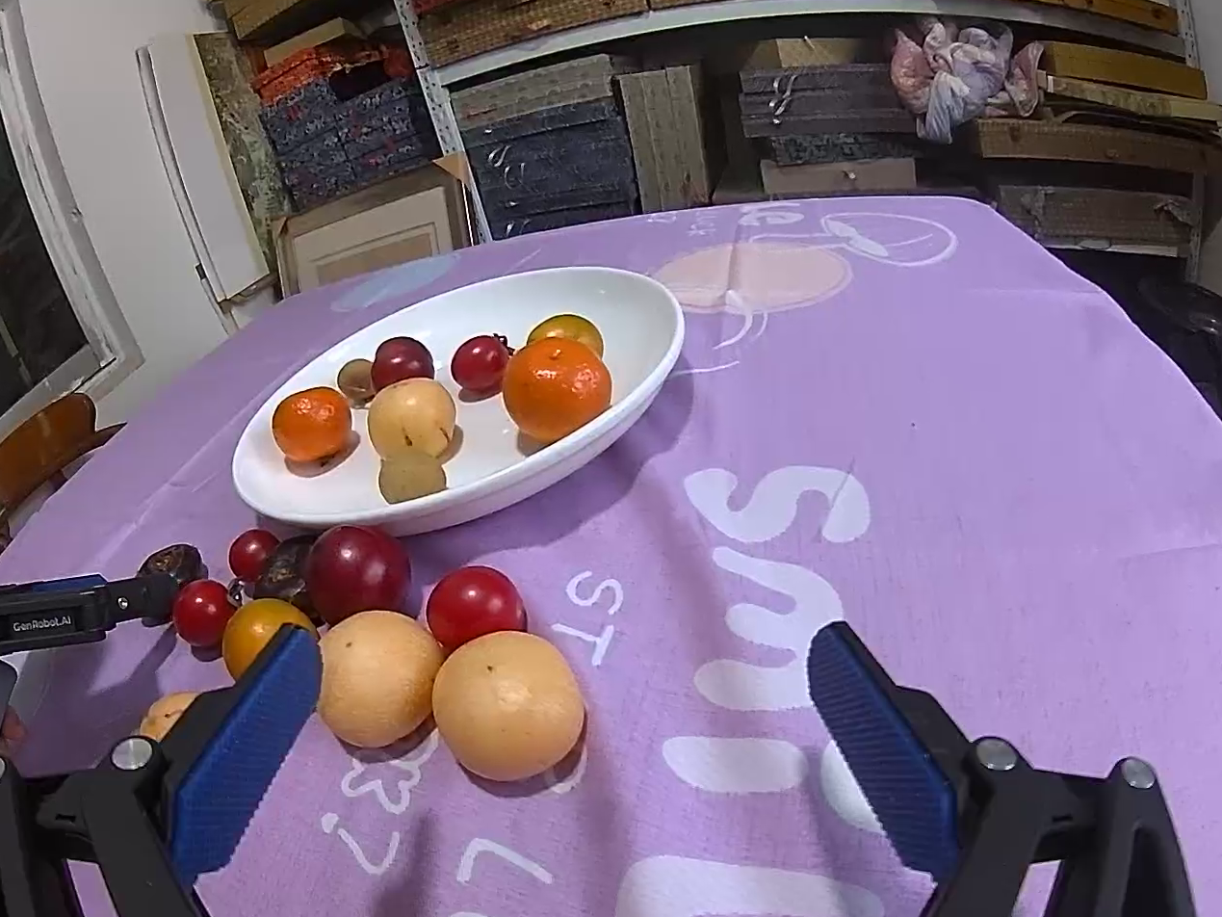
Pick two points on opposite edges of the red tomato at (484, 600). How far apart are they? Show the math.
Actual span ≈ 3.1 cm
Edges: (427, 619), (516, 591)
Span in pixels = √((516 − 427)² + (619 − 591)²) = 93 px
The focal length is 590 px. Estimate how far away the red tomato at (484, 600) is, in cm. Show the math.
Depth = focal length × actual span / span in pixels = 590 × 3.1 / 93 = 19.7 cm
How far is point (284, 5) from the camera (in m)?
1.14
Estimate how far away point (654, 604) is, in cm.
19.4
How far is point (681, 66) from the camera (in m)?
1.06
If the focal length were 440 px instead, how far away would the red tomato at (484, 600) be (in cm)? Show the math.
Depth = focal length × actual span / span in pixels = 440 × 3.1 / 93 = 14.7 cm
